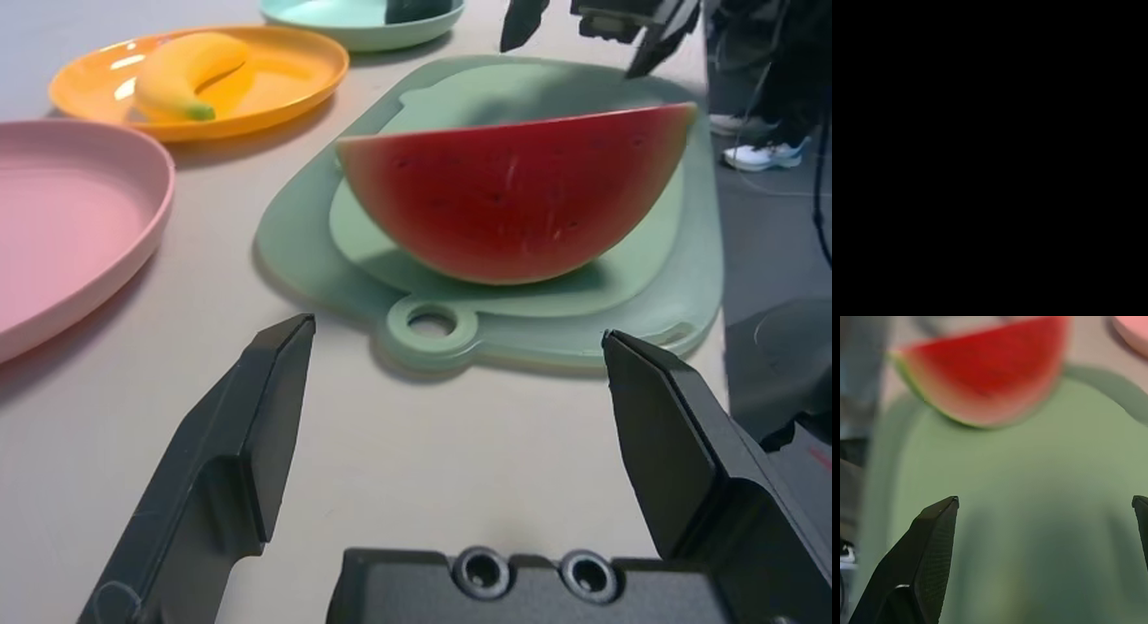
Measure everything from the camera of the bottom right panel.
From this vantage point, how far off is the wedge near column 986, row 371? Use centimetres. -> 20.6
would the wedge near column 986, row 371 be more than 2.9 cm across
Return a boolean. -> True
